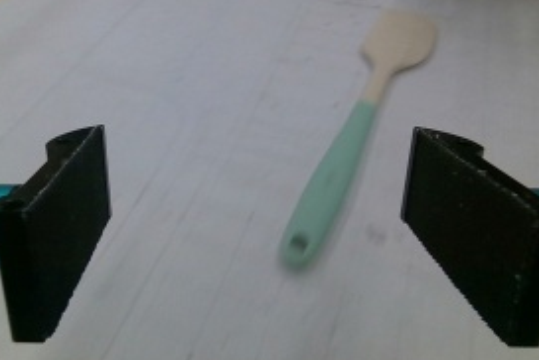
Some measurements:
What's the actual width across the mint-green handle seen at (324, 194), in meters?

0.019 m.

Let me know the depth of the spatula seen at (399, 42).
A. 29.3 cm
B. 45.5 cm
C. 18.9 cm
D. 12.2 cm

A. 29.3 cm

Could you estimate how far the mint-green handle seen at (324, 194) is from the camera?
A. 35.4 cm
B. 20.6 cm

B. 20.6 cm

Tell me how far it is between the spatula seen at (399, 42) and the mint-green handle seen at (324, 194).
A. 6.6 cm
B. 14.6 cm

B. 14.6 cm

